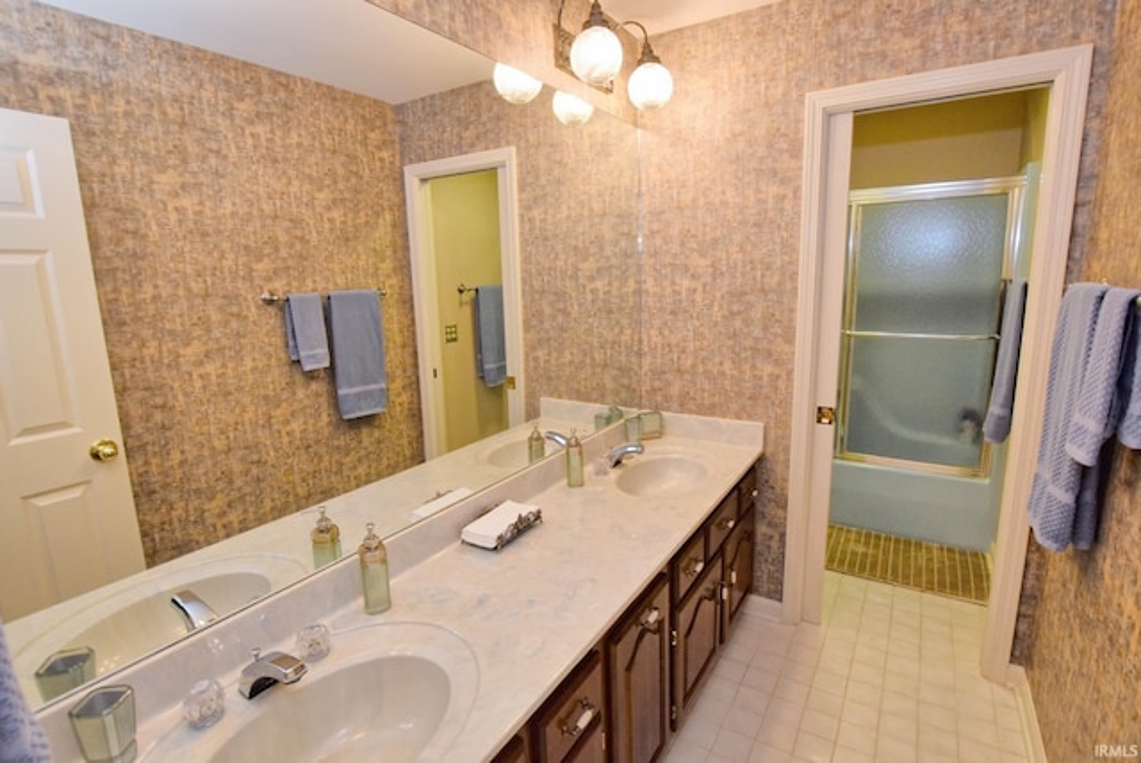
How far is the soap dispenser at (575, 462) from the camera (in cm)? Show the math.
Edge pixels: (573, 429), (575, 488)
Actual size ≈ 20.0 cm
Size in pixels = √((575 - 573)² + (488 - 429)²) = 59 px
Focal length ≈ 570 px
Distance from the camera = focal length · actual size / size in pixels = 570 · 20.0 / 59 = 193.2 cm
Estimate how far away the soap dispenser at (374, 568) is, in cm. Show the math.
Edge pixels: (369, 522), (378, 614)
Actual size ≈ 19.7 cm
Size in pixels = √((378 - 369)² + (614 - 522)²) = 92 px
Distance from the camera = focal length · actual size / size in pixels = 570 · 19.7 / 92 = 122.1 cm
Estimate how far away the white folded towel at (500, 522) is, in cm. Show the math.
Edge pixels: (470, 545), (532, 505)
Actual size ≈ 20.1 cm
Size in pixels = √((532 - 470)² + (545 - 505)²) = 74 px
Distance from the camera = focal length · actual size / size in pixels = 570 · 20.1 / 74 = 154.8 cm
